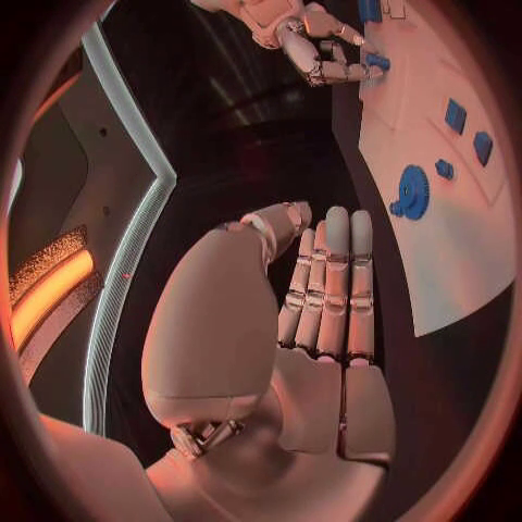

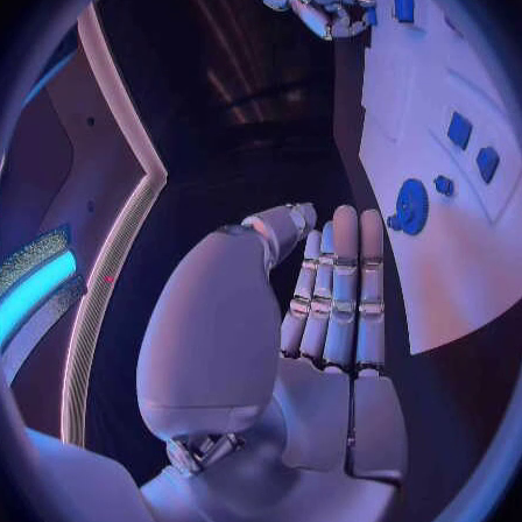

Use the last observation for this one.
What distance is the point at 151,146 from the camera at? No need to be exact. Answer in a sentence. The point at 151,146 sits 150 cm from the camera.
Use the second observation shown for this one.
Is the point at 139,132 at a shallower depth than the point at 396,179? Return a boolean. false
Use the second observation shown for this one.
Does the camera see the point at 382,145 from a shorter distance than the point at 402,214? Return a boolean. false
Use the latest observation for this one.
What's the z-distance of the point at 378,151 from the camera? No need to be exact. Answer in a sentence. Looking through the camera, the point at 378,151 is about 23 cm away.
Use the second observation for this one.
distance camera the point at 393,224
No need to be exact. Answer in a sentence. The point at 393,224 lies at roughly 19 cm from the camera.
